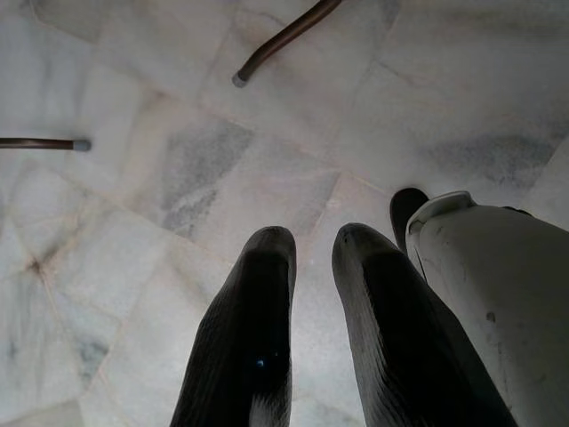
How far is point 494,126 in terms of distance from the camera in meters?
0.598

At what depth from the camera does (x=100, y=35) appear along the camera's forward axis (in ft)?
2.718

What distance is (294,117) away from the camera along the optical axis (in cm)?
67.7

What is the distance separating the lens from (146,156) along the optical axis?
76.8 cm

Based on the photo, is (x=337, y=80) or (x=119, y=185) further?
(x=119, y=185)

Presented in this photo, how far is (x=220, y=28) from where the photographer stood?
0.714m

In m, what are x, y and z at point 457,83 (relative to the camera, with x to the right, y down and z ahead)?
(0.286, -0.222, 0.609)

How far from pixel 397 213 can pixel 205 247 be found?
0.379 meters

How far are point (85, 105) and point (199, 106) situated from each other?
30.7 centimetres

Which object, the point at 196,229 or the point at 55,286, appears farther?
the point at 55,286

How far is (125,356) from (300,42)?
0.749m

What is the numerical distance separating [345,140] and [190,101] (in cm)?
32.8

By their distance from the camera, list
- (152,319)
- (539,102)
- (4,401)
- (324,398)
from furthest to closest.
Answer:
(4,401), (152,319), (324,398), (539,102)

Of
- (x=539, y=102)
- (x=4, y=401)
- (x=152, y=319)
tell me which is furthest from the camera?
(x=4, y=401)

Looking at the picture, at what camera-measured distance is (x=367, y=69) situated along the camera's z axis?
2.104 ft

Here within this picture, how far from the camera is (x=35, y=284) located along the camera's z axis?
33.75 inches

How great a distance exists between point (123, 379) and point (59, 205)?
42.5 cm

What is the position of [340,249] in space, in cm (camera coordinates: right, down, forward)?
(1.4, 1.0, 9.7)

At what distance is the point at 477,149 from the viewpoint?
0.604 m

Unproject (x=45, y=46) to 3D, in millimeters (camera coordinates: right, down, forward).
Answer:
(-587, -405, 867)

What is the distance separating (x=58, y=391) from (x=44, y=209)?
16.98 inches

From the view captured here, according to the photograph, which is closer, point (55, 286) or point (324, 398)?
point (324, 398)

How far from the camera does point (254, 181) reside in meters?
0.701
